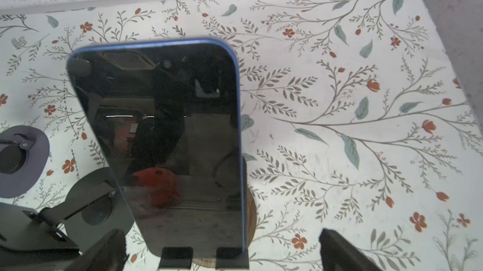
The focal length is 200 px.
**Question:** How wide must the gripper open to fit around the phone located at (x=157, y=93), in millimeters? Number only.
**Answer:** 70

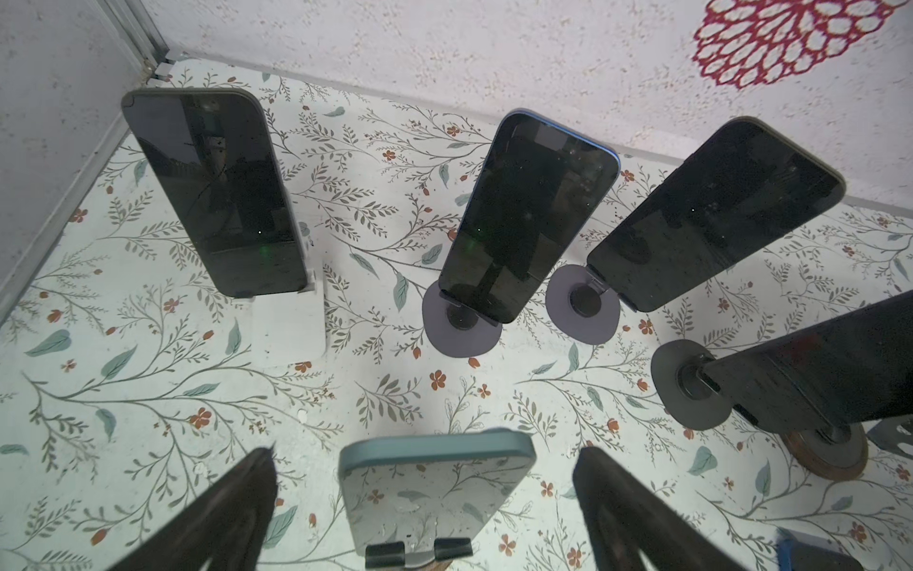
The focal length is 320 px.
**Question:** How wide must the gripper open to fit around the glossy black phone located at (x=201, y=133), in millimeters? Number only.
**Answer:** 75

